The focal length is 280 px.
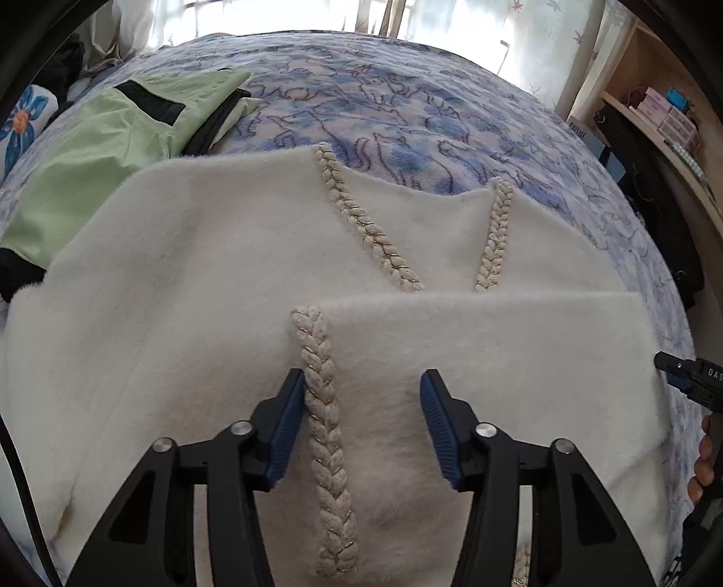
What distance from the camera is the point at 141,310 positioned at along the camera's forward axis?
0.117m

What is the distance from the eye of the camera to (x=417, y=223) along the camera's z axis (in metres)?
0.197

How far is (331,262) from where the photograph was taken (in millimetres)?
162

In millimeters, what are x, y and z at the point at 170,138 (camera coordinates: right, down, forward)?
(-156, -139, 159)

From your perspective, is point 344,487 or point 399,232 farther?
point 399,232

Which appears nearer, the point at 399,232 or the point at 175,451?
the point at 175,451

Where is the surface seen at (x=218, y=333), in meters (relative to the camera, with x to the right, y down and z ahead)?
(-0.070, 0.013, 0.125)

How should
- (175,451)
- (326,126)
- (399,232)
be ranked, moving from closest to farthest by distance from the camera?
(175,451)
(399,232)
(326,126)

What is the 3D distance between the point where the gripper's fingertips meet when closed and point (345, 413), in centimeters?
1.9

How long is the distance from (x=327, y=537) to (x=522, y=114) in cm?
73.7

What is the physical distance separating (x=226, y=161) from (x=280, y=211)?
59 mm

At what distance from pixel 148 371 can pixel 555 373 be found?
238 millimetres

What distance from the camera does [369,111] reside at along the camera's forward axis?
0.913 feet

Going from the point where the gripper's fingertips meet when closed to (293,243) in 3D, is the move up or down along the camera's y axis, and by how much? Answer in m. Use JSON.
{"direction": "up", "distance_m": 0.073}

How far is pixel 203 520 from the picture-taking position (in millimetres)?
79

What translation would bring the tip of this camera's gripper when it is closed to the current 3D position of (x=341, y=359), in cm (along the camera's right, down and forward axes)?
(-0.8, -1.0, -0.2)

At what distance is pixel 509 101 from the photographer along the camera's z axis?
45.4 centimetres

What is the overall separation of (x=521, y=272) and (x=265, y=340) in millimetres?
192

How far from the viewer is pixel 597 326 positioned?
0.589ft

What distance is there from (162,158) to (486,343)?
0.872ft

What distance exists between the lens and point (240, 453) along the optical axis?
0.216 ft

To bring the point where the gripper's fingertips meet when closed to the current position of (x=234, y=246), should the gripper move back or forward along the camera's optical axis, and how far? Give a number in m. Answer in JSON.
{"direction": "forward", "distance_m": 0.019}

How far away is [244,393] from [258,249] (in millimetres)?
83

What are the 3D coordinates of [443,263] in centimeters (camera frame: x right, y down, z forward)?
(5.7, -3.0, 18.4)

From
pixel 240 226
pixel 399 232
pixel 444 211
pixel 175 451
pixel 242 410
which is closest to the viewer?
pixel 175 451

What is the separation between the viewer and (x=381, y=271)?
0.551ft

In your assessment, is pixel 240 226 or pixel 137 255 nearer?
pixel 137 255
